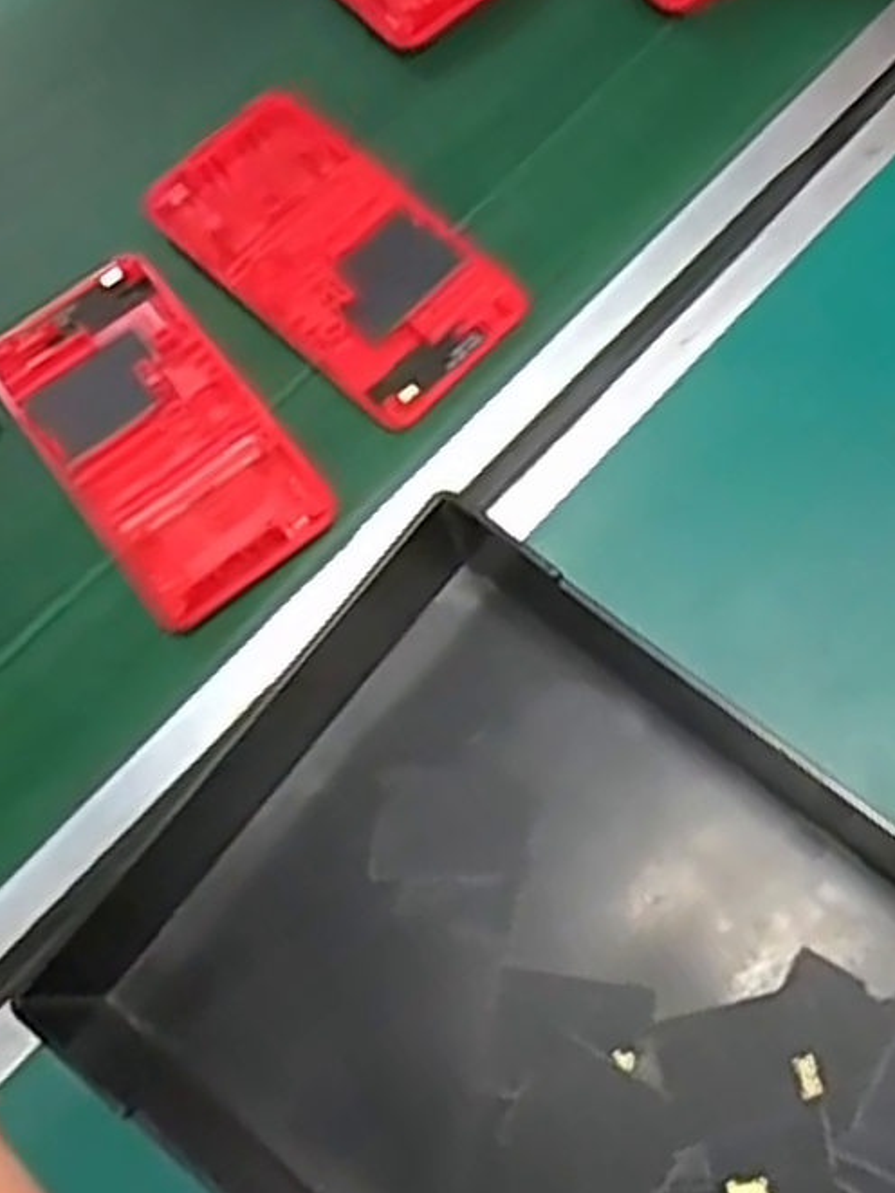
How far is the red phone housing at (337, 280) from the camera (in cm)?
44.8
